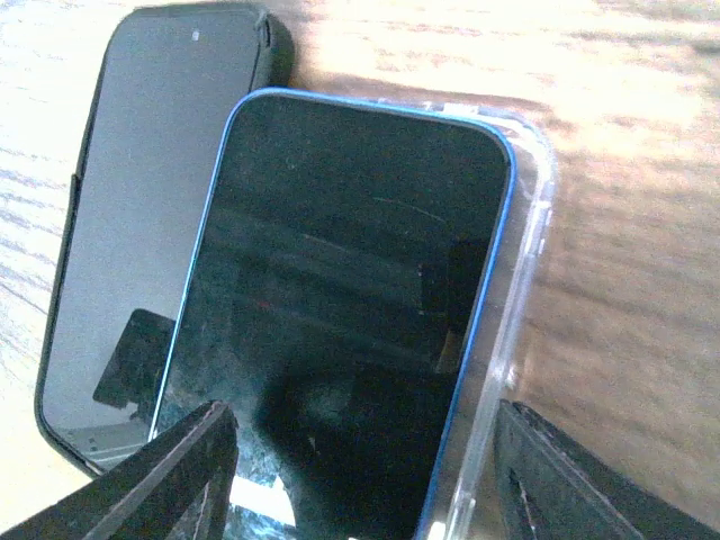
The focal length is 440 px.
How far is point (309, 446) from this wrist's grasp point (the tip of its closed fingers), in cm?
1.5

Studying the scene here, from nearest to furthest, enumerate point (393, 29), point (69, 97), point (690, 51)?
point (690, 51) → point (393, 29) → point (69, 97)

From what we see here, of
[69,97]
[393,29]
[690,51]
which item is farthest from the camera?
[69,97]

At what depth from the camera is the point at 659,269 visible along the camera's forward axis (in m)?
0.09

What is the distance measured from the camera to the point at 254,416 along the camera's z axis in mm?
106

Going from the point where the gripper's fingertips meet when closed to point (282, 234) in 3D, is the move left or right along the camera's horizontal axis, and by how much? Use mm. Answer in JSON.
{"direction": "left", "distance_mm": 19}

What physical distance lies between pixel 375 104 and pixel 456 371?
0.06m

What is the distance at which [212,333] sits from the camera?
11.1 centimetres

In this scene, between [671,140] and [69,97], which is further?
[69,97]

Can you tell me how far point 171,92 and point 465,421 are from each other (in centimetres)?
12.3

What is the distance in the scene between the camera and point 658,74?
0.09m

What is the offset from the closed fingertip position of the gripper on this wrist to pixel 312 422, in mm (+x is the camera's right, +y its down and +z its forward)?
(-12, 0, 5)

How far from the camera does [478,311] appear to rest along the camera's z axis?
8.9 cm

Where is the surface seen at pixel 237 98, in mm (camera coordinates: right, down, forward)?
(-33, -47, 119)

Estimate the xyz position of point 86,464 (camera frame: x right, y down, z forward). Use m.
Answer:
(-0.089, 0.064, 0.142)

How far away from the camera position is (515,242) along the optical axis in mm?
98

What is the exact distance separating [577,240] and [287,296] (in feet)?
0.21

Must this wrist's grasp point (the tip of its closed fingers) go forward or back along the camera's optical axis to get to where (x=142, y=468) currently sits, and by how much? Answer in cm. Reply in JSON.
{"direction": "back", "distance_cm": 3.1}

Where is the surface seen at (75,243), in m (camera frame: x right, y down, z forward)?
(-0.095, -0.009, 0.147)

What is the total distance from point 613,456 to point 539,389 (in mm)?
18

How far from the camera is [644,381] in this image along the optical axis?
8.6cm

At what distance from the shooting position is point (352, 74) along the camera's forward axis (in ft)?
0.39

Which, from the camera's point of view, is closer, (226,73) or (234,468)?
(234,468)

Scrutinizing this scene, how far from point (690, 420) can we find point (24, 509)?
22.6cm

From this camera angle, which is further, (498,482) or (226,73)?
(226,73)

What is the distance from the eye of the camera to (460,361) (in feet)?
0.29

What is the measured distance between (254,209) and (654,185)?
0.286ft
